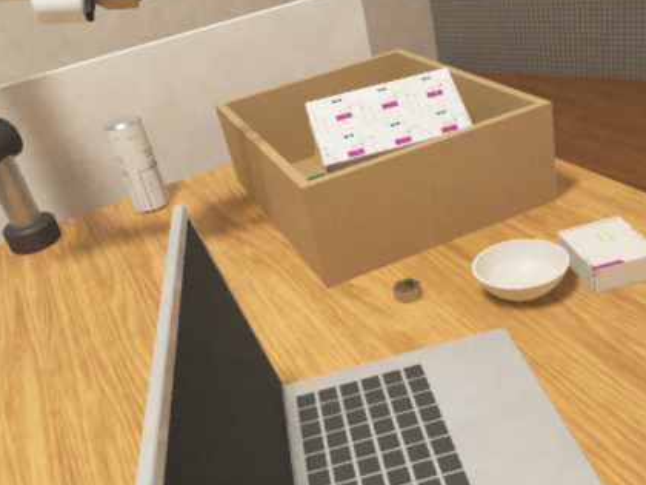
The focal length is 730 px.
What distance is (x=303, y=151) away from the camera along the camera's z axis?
45.34 inches

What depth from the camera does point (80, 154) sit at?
1.272m

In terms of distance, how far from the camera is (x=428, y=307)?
721mm

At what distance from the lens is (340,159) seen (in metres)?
0.856

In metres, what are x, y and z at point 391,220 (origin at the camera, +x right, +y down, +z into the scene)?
(0.075, -0.023, 0.794)

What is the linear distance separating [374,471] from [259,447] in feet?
0.329

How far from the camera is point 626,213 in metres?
0.798

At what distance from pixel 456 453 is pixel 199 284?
0.724ft

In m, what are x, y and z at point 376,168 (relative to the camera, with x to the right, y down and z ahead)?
(0.056, -0.076, 0.764)

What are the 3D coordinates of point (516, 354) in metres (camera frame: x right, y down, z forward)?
(0.164, 0.095, 0.606)

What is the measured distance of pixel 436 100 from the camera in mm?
886

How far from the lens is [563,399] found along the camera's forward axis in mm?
562

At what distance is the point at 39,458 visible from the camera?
2.132 ft

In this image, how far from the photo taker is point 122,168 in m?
1.076
